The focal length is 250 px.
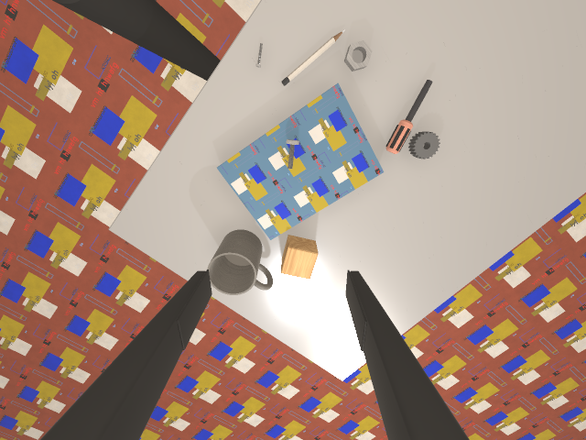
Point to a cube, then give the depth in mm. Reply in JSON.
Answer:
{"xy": [298, 257], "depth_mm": 431}

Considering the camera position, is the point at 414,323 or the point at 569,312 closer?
the point at 414,323

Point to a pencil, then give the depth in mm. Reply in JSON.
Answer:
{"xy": [311, 59], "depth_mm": 368}

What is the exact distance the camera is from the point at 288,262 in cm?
43.4

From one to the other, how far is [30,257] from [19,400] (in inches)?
46.19

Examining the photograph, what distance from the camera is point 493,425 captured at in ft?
6.068

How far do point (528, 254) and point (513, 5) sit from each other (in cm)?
145.8

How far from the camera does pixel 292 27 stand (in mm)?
361

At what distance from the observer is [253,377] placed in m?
1.651

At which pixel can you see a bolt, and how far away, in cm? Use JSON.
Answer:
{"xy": [291, 151], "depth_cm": 38.2}

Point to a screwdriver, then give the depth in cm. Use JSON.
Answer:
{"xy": [406, 123], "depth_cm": 38.8}

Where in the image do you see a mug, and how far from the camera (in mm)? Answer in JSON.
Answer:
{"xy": [236, 268], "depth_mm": 481}

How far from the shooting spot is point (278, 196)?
419 mm

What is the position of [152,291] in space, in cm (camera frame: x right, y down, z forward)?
(-78.0, 39.9, 141.2)

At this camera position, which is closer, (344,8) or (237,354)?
(344,8)

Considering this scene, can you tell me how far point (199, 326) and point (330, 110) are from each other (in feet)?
4.940

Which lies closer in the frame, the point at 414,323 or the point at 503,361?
the point at 414,323

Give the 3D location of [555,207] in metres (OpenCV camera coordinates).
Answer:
(0.475, -0.022, 0.461)

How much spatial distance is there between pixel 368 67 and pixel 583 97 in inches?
13.52

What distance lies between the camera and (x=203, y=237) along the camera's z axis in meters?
0.474

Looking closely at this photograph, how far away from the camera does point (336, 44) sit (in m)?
0.369

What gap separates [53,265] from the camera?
134.6cm

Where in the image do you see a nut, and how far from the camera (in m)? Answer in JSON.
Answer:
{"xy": [364, 51], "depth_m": 0.362}
